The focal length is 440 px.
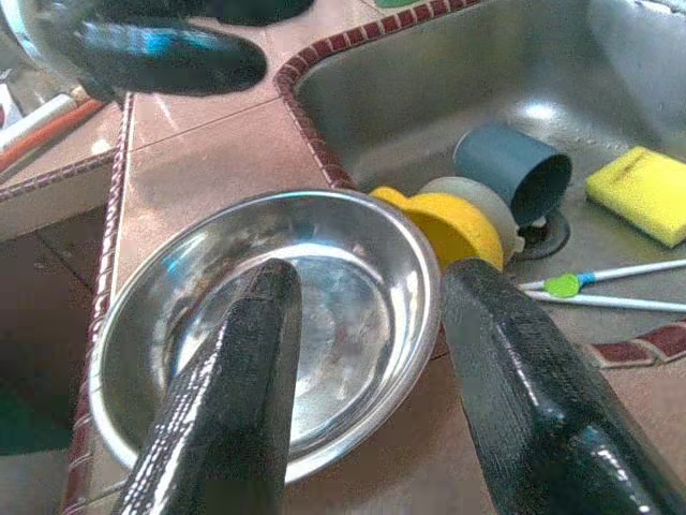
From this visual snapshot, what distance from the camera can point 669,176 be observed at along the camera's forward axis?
0.379 meters

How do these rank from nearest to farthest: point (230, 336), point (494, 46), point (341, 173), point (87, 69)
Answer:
point (230, 336)
point (87, 69)
point (341, 173)
point (494, 46)

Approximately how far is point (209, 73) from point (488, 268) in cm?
12.9

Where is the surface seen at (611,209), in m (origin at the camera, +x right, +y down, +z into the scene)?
(0.253, -0.038, 0.401)

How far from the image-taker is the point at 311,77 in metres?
0.426

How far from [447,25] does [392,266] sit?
0.368 meters

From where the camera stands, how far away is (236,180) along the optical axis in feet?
1.001

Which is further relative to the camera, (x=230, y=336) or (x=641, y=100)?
(x=641, y=100)

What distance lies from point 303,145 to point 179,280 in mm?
144

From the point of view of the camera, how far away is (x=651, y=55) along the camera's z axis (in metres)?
0.384

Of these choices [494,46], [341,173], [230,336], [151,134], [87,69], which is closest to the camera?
[230,336]

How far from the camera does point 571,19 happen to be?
1.446 ft

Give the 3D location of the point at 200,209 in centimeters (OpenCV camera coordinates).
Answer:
(-9.4, -2.8, 29.0)

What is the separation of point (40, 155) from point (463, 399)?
2.727 ft

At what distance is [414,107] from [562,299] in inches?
10.57

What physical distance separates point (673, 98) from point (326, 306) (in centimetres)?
38.3

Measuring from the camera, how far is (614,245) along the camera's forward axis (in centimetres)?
37.9

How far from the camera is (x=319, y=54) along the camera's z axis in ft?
1.431

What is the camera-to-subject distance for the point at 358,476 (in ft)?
0.486

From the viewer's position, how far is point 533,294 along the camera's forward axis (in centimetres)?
35.7

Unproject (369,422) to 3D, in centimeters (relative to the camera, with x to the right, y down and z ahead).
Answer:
(0.9, 5.3, 13.4)

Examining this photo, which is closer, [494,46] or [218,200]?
[218,200]

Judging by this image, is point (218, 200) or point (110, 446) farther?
point (218, 200)
